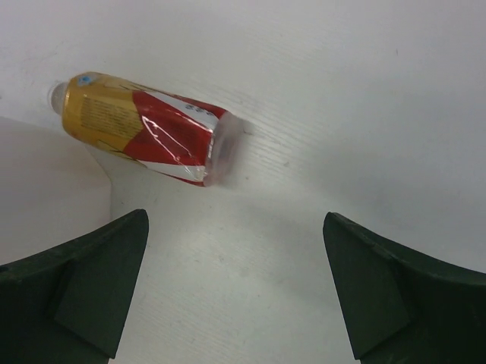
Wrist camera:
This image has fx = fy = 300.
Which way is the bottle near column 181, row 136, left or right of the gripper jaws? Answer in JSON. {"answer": "left"}
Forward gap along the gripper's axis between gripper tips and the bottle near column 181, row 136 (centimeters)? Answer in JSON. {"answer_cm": 9.1}
